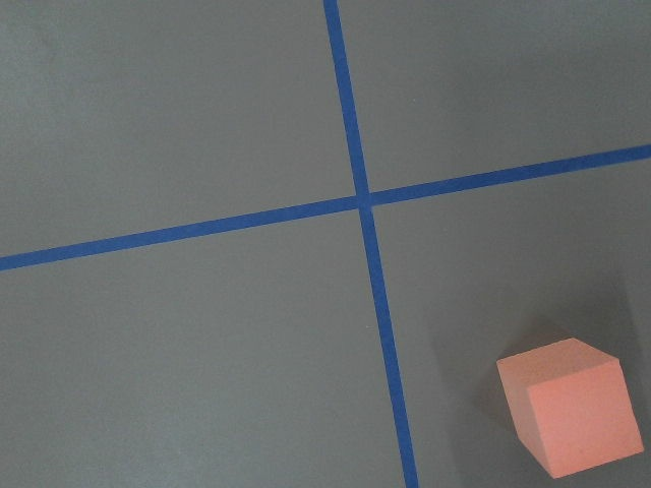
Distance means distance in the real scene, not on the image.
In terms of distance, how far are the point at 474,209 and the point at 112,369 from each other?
305mm

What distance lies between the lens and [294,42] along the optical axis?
1.151 ft

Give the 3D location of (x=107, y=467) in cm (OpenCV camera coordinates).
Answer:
(-17.3, 17.6, 37.3)

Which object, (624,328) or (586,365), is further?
(624,328)

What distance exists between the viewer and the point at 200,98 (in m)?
0.355

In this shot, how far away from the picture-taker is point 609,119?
348 millimetres

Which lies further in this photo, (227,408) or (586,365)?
(227,408)

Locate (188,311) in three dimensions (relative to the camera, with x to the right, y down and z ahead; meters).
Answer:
(-0.105, 0.051, 0.364)

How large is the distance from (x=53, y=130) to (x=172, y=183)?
0.100 m

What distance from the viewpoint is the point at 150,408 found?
1.212 ft

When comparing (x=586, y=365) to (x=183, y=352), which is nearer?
(x=586, y=365)

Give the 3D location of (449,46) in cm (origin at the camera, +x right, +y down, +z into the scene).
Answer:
(9.1, -14.7, 34.8)

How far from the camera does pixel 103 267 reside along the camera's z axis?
0.364 meters

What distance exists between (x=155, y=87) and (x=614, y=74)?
34.2cm

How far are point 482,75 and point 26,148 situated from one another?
0.349 m

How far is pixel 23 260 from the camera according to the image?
36.5 centimetres

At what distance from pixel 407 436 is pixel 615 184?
0.247 m

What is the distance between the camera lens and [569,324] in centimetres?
35.7

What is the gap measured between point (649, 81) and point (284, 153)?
275 mm

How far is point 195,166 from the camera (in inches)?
14.09

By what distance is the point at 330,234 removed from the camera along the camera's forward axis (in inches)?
14.10
